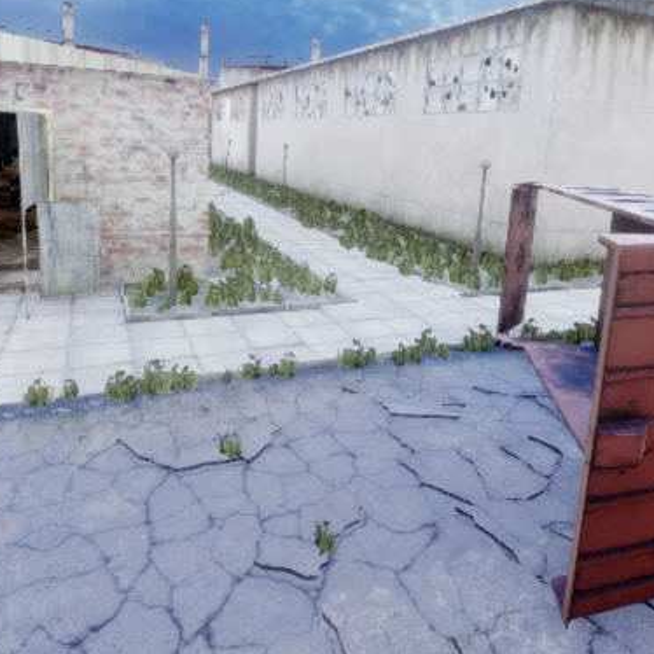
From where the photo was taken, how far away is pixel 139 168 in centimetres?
1298

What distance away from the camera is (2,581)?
5.11 meters

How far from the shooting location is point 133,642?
4.63 m

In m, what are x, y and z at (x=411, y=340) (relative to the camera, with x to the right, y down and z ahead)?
(1.66, 0.19, 11.03)

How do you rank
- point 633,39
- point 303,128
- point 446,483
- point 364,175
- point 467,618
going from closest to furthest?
1. point 467,618
2. point 446,483
3. point 633,39
4. point 364,175
5. point 303,128

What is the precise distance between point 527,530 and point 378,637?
6.67 feet

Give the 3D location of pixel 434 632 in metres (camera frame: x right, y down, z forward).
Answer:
(0.85, 2.34, 4.82)

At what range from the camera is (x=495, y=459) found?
7.12 m

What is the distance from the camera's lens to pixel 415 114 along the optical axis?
869 inches

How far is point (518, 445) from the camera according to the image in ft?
24.4

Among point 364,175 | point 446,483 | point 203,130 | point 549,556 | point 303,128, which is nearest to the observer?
point 549,556

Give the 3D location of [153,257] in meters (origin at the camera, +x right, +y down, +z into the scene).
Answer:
(-4.30, -1.78, 13.82)

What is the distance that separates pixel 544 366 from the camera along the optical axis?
9.73 m

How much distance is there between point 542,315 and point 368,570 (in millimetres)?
9222

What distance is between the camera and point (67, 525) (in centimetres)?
577

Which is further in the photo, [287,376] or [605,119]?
[605,119]

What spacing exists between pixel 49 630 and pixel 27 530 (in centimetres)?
128

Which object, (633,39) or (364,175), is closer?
(633,39)

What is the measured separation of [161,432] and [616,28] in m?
16.8

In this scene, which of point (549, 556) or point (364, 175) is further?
point (364, 175)

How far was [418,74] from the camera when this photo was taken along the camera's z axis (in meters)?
21.5

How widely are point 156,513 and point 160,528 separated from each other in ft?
0.81

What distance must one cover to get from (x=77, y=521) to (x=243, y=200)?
27.5 m
